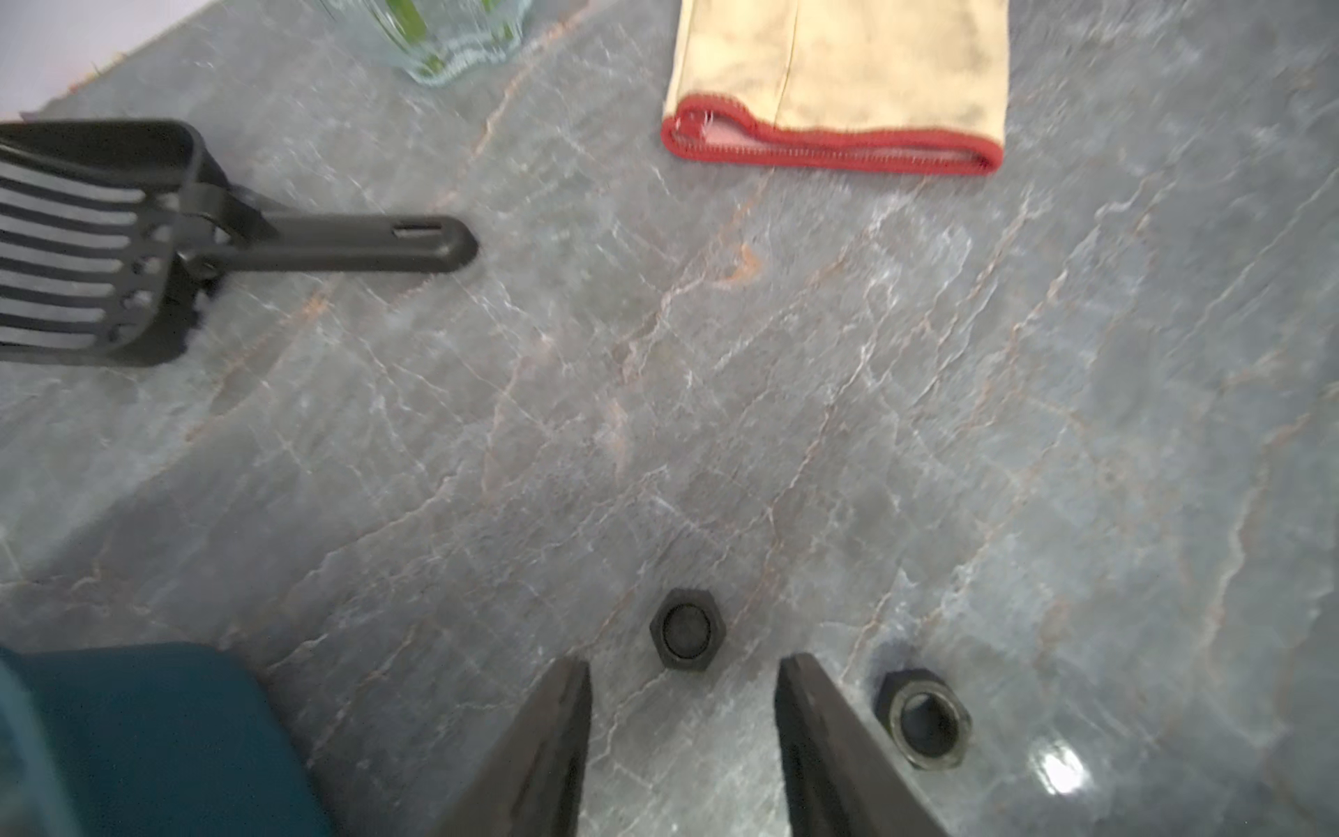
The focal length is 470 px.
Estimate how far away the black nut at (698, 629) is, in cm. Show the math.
True span ≈ 2.3 cm
Edge pixels: (650, 629), (725, 629)
Span in pixels = 725 - 650 = 75 px
Depth = focal length × true span / span in pixels = 470 × 2.3 / 75 = 14.4 cm
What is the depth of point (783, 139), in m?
0.182
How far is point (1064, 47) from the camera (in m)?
0.190
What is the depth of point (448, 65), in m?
0.219
